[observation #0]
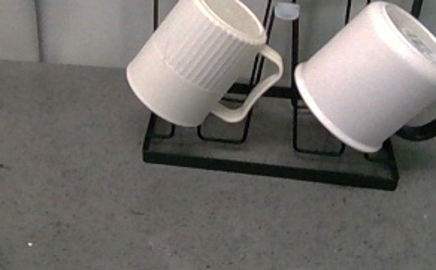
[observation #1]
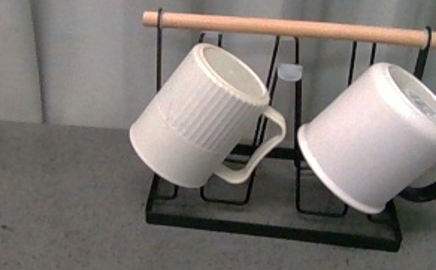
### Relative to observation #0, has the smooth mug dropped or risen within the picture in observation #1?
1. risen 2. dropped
2.

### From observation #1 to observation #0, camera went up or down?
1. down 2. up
1.

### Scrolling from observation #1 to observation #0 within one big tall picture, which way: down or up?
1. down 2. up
1.

